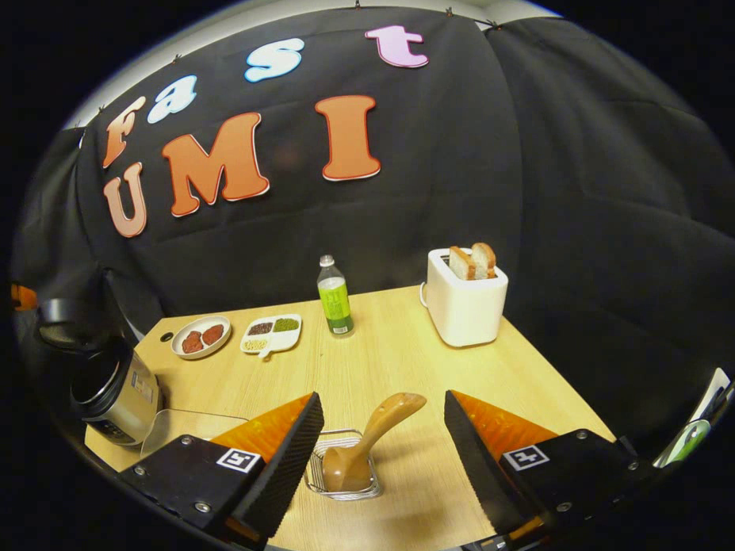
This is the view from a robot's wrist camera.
Prompt: Say the depth of pixel (228, 265). Measure in inches. A rough figure will do. Format: JSON
Response: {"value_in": 29}

Prompt: What's the depth of pixel (390, 95) in this frame? Measure in inches. A rough figure will do. Format: JSON
Response: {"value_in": 22}

Prompt: Estimate how far from the lens pixel (208, 304) is. Measure in inches. A rough figure will do. Format: JSON
Response: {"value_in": 31}

Prompt: Camera-to-pixel (283, 318) range? Measure in inches. A rough figure will do. Format: JSON
Response: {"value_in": 26}

